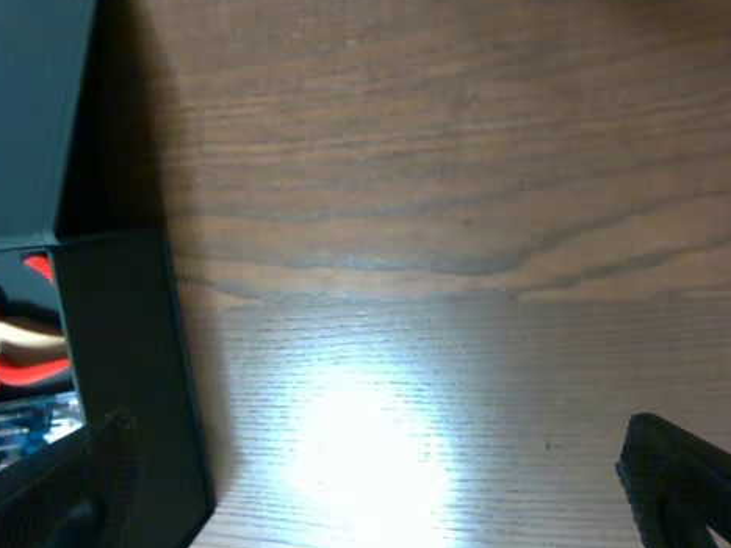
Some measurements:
[INFO] distant one of the surface at (547, 523), the surface at (39, 443): The surface at (39, 443)
[INFO] distance camera to the surface at (692, 406): 9.8 in
[INFO] closer one (the surface at (662, 381), the surface at (8, 312)): The surface at (662, 381)
[INFO] lens-to-surface at (551, 417) distance: 10.5 in
[INFO] the surface at (119, 241)–the surface at (662, 381) distance: 11.2 in
